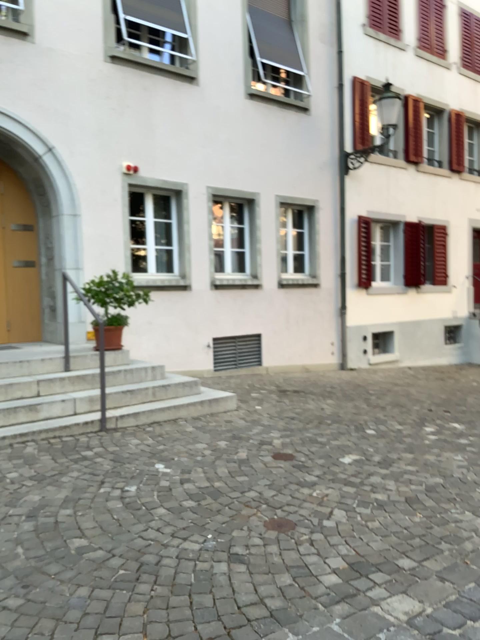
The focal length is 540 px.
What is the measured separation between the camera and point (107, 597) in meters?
2.39

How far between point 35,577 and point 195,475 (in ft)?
4.97

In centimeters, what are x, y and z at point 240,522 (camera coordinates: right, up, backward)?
(1, -124, -317)

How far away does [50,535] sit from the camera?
2932 mm

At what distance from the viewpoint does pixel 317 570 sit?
103 inches

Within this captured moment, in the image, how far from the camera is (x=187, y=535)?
2.99m

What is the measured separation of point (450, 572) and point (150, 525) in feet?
5.32

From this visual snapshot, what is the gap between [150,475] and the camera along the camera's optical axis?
3.89 m

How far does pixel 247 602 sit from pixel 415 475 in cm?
194

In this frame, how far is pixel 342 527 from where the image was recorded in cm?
316

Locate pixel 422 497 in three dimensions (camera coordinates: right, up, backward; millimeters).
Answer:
(1247, -1253, -3643)

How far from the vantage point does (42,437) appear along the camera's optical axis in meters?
4.78

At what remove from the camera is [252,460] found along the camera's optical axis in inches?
166

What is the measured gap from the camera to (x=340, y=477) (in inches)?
153

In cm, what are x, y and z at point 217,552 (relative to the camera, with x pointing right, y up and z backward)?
(-11, -125, -280)
